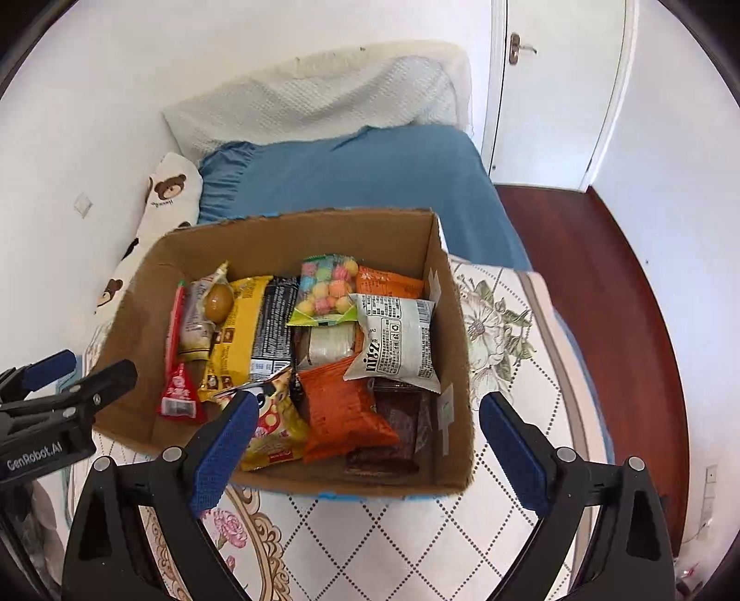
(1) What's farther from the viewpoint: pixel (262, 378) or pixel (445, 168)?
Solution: pixel (445, 168)
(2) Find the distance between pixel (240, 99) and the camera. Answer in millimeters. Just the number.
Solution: 986
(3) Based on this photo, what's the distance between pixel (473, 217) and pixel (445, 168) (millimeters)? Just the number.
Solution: 276
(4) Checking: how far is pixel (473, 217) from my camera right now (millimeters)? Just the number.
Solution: 809
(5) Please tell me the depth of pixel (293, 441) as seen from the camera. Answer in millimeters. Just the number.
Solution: 227
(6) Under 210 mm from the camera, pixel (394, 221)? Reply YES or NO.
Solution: NO
